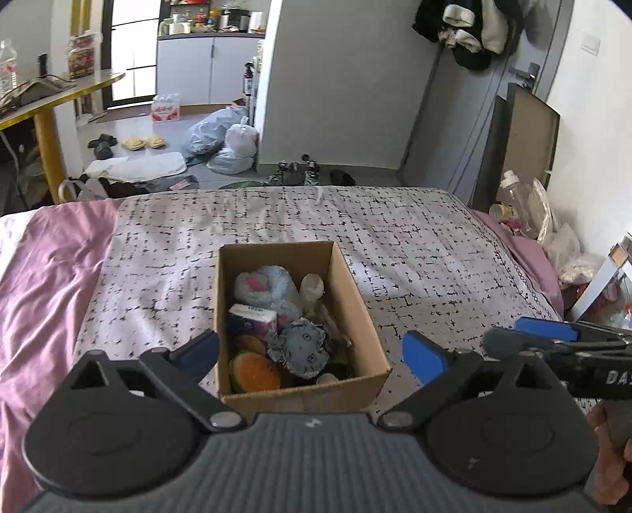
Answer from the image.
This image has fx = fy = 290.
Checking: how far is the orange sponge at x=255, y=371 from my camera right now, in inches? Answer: The camera is 11.6 in from the orange sponge at x=255, y=371.
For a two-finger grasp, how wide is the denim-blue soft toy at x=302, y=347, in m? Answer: Somewhere near 0.061 m.
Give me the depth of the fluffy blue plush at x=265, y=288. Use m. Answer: Maybe 0.358 m.
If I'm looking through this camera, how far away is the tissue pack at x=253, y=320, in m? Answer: 0.306 m from the camera.
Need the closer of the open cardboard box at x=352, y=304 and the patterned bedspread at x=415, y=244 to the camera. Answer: That would be the open cardboard box.
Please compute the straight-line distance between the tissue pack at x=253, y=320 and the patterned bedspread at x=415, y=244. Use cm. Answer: They're about 41.6 cm apart.
